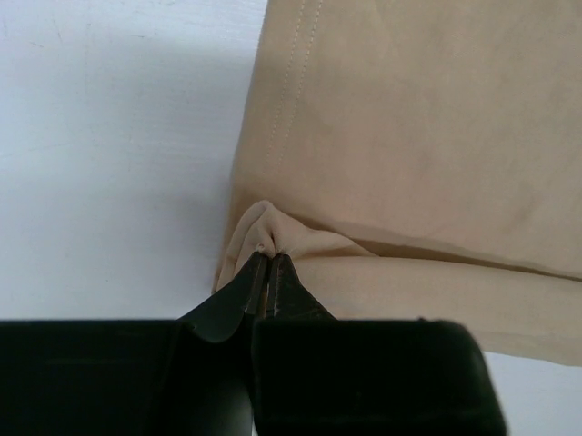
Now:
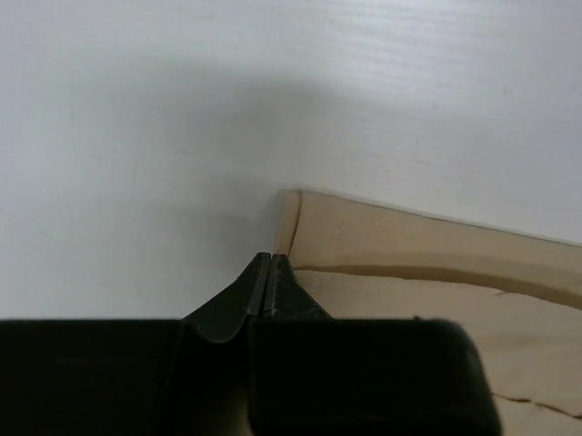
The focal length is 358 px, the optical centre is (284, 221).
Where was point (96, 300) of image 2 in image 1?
[55, 232]
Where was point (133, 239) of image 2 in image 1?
[92, 154]
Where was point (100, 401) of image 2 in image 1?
on the gripper
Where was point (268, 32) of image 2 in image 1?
out of view
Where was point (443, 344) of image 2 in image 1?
on the gripper
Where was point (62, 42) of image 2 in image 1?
out of view
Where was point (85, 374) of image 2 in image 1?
on the gripper
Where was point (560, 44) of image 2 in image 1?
out of view
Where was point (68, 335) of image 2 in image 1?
on the gripper
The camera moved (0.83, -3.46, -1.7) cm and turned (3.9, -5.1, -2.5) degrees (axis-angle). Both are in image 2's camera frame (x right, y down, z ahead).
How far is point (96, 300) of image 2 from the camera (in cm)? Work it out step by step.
In image 1: (55, 232)
Lens distortion: small
Corrected for the turn = (55, 232) rotated by (-3.9, 5.1, 2.5) degrees = (96, 246)
Parallax in y = 246 - 300 = -54 px
Pixels from centre = 246 - 221 = 25 px
Depth = (focal length * move down - pixels from centre * move ahead) / parallax = (358 * (-3.46) - 25 * (-1.7)) / (-54) = (-1238.68 - (-42.5)) / (-54) = -1196.18 / (-54) = 22.2 cm
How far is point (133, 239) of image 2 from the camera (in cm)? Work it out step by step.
In image 1: (92, 154)
Lens distortion: small
Corrected for the turn = (92, 154) rotated by (-3.9, 5.1, 2.5) degrees = (135, 174)
Parallax in y = 174 - 239 = -65 px
Pixels from centre = 174 - 221 = -47 px
Depth = (focal length * move down - pixels from centre * move ahead) / parallax = (358 * (-3.46) - (-47) * (-1.7)) / (-65) = (-1238.68 - 79.9) / (-65) = -1318.58 / (-65) = 20.3 cm
